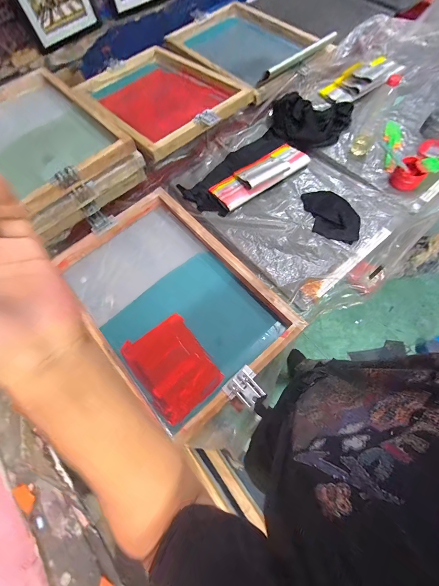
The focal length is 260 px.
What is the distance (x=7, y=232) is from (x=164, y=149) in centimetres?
92.6

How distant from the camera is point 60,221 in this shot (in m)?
0.828

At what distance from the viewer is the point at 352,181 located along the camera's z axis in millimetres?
895

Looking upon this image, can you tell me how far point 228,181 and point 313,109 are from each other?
49.7 centimetres

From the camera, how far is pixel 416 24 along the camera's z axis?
120.3 cm

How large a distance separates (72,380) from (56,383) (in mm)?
10

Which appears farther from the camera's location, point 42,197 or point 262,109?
point 262,109

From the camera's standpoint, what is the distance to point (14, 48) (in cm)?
161.3

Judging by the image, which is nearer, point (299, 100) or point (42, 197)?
point (42, 197)

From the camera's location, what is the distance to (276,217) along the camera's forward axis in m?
0.850

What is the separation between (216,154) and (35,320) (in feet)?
3.309

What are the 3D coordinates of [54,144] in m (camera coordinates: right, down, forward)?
(-0.541, -0.487, 0.842)

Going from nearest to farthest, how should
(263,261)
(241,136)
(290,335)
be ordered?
(290,335), (263,261), (241,136)

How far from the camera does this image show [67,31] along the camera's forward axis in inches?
66.54

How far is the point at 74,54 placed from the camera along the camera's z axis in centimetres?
181.2

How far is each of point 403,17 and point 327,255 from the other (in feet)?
4.487

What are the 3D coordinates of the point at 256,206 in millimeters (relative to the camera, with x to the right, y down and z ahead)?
(124, -289, 861)

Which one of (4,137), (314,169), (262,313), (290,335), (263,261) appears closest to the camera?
(290,335)

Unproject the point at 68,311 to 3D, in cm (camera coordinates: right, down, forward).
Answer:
(-10.5, 1.3, 17.8)

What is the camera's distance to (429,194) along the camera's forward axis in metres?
0.848

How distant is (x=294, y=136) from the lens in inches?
39.29

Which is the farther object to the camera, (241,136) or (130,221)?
(241,136)

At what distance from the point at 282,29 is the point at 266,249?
1275 mm
